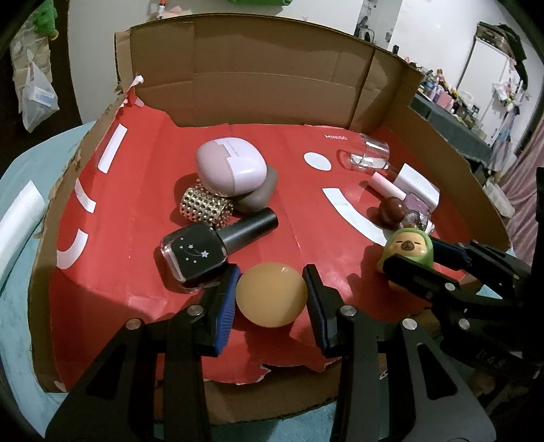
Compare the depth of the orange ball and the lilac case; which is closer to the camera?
the orange ball
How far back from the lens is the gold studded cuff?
12.9 cm
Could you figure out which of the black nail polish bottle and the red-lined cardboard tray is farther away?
the red-lined cardboard tray
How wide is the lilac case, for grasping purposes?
4.6 cm
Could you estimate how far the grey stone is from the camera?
14.6 cm
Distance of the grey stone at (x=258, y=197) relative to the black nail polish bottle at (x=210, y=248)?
5.2 cm
